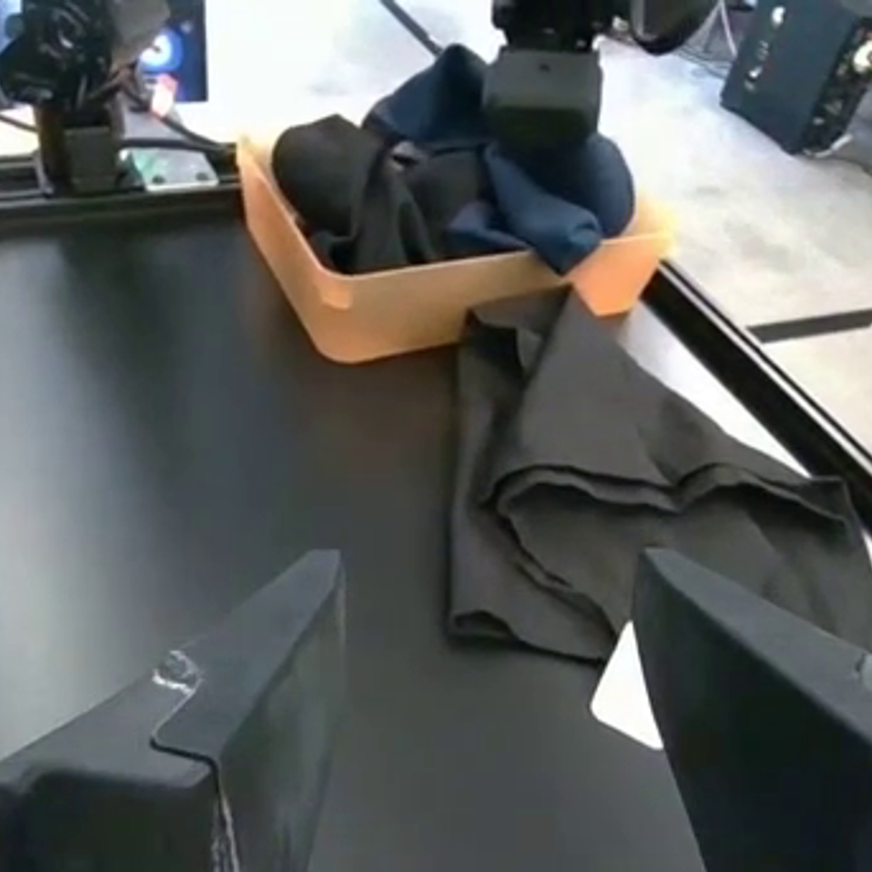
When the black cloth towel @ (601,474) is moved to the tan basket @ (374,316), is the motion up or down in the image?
Up

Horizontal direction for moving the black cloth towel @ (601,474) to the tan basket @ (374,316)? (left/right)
Left

